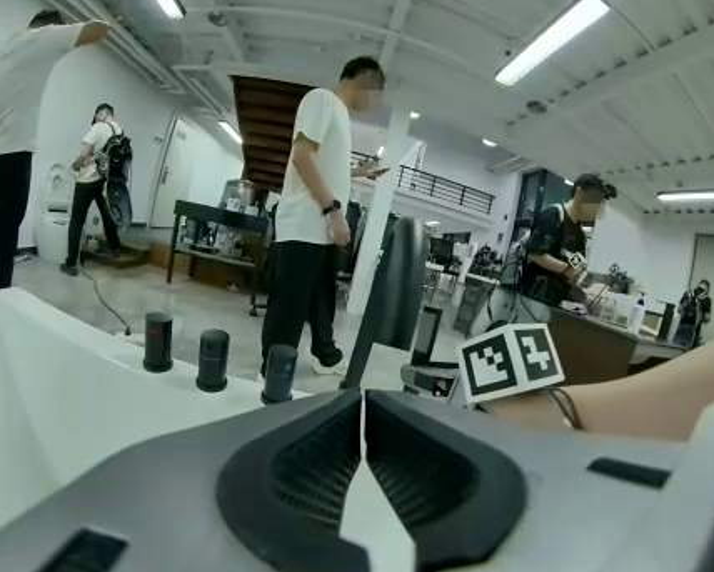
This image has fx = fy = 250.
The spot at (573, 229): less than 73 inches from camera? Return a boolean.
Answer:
true
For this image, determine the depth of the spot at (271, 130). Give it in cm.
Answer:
349.1 centimetres
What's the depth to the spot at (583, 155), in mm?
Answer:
2725 millimetres
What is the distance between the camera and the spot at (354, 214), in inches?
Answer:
126.9 inches
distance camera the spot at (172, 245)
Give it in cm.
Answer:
224.7 centimetres
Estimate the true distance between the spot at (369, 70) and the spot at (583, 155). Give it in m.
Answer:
3.853 metres
